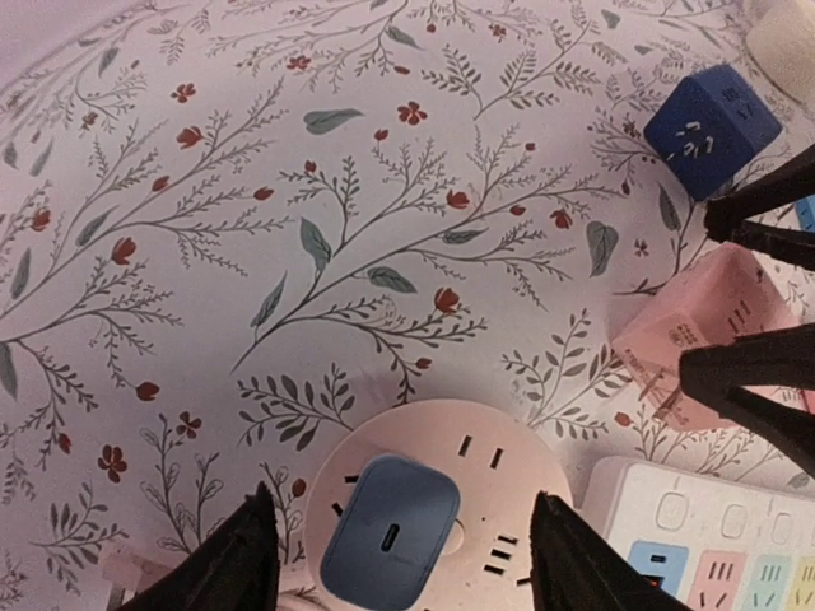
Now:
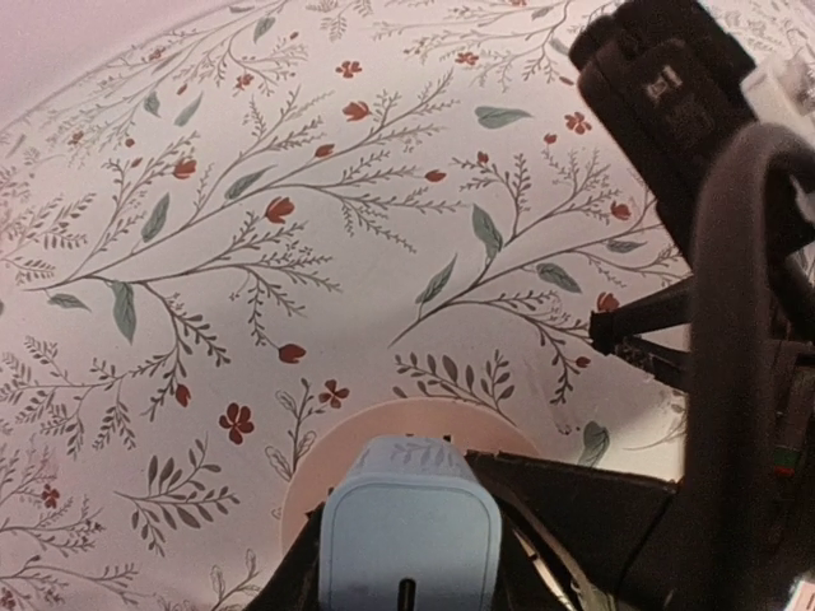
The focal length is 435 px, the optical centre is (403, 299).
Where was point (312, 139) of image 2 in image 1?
[149, 173]
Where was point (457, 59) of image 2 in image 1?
[289, 65]
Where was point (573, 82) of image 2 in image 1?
[409, 70]
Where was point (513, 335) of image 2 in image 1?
[348, 345]
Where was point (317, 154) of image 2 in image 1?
[154, 189]
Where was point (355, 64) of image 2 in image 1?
[190, 86]
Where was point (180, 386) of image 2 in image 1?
[61, 435]
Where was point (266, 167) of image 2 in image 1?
[110, 209]
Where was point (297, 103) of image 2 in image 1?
[135, 137]
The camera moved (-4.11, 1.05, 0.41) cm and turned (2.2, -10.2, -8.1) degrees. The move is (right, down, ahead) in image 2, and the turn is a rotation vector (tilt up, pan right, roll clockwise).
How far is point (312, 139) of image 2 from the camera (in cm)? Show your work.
Same point in image 1: (149, 173)
Lens distortion: too large to triangulate
Depth by eye ≈ 22.5 cm
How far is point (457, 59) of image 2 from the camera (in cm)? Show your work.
Same point in image 1: (289, 65)
Lens distortion: too large to triangulate
Depth by eye ≈ 24.3 cm
